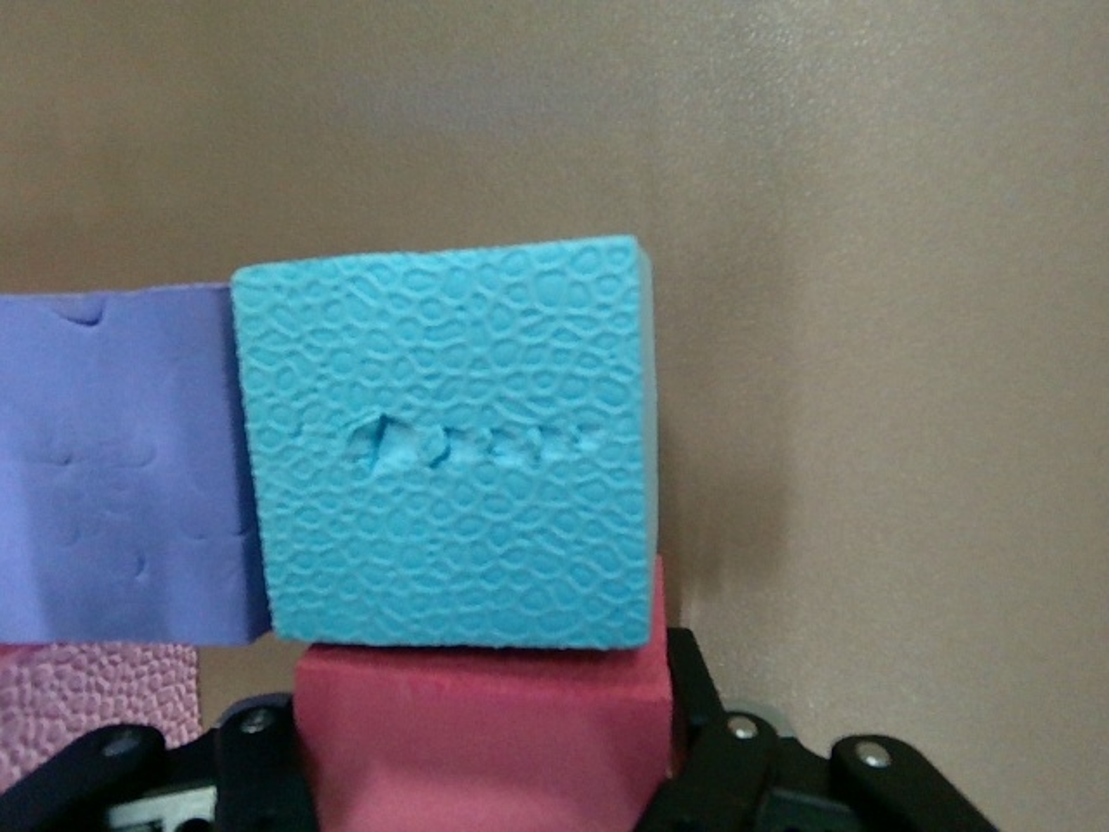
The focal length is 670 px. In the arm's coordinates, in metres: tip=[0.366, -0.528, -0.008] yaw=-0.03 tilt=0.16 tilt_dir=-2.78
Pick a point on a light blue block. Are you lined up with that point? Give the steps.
Light blue block: at (447, 461)
Going straight down, the gripper lands at: (518, 676)
Gap right in the picture ≈ 0.004 m
Gap up in the picture ≈ 0.066 m
Picture right, in the arm's axes = (cos(yaw), sin(yaw)) = (cos(-0.03), sin(-0.03)) = (1.000, -0.030)
Picture up, in the arm's axes = (-sin(yaw), cos(yaw)) = (0.030, 1.000)
Move = gap right * picture right + gap up * picture up = 0.004 * (1.000, -0.030) + 0.066 * (0.030, 1.000) = (0.006, 0.066) m
Goal = tip + move = (0.366, -0.528) + (0.006, 0.066) = (0.372, -0.462) m
Length of the move = sqrt(0.006^2 + 0.066^2) = 0.066 m
Lined up (within 0.02 m)? 0.066 >= 0.02, so no
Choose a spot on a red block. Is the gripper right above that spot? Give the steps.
Red block: at (487, 730)
Going straight down, the gripper lands at: (518, 676)
Gap right in the picture ≈ 0.008 m, ignoring height (the point only appears left of the landing spot because of the viewpoint)
Gap up in the picture ≈ 0.023 m, ignoring height (the point only appears below the landing spot because of the viewpoint)
Picture right, in the arm's axes = (cos(yaw), sin(yaw)) = (cos(-0.03), sin(-0.03)) = (1.000, -0.030)
Picture up, in the arm's axes = (-sin(yaw), cos(yaw)) = (0.030, 1.000)
Move = gap right * picture right + gap up * picture up = 0.008 * (1.000, -0.030) + 0.023 * (0.030, 1.000) = (0.009, 0.023) m
Goal = tip + move = (0.366, -0.528) + (0.009, 0.023) = (0.375, -0.505) m
Length of the move = sqrt(0.009^2 + 0.023^2) = 0.025 m
Lined up (within 0.02 m)? 0.025 >= 0.02, so no
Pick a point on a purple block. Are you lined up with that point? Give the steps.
Purple block: at (111, 461)
Going straight down, the gripper lands at: (518, 676)
Gap right in the picture ≈ -0.053 m
Gap up in the picture ≈ 0.065 m
Picture right, in the arm's axes = (cos(yaw), sin(yaw)) = (cos(-0.03), sin(-0.03)) = (1.000, -0.030)
Picture up, in the arm's axes = (-sin(yaw), cos(yaw)) = (0.030, 1.000)
Move = gap right * picture right + gap up * picture up = -0.053 * (1.000, -0.030) + 0.065 * (0.030, 1.000) = (-0.051, 0.067) m
Goal = tip + move = (0.366, -0.528) + (-0.051, 0.067) = (0.315, -0.461) m
Length of the move = sqrt((-0.051)^2 + 0.067^2) = 0.084 m
Lined up (within 0.02 m)? 0.084 >= 0.02, so no
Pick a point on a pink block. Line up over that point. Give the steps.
Pink block: at (96, 685)
Going straight down, the gripper lands at: (518, 676)
Gap right in the picture ≈ -0.088 m
Gap up in the picture ≈ 0.009 m
Picture right, in the arm's axes = (cos(yaw), sin(yaw)) = (cos(-0.03), sin(-0.03)) = (1.000, -0.030)
Picture up, in the arm's axes = (-sin(yaw), cos(yaw)) = (0.030, 1.000)
Move = gap right * picture right + gap up * picture up = -0.088 * (1.000, -0.030) + 0.009 * (0.030, 1.000) = (-0.088, 0.012) m
Goal = tip + move = (0.366, -0.528) + (-0.088, 0.012) = (0.278, -0.516) m
Length of the move = sqrt((-0.088)^2 + 0.012^2) = 0.089 m
Lined up already (within 0.02 m)? 0.089 >= 0.02, so no
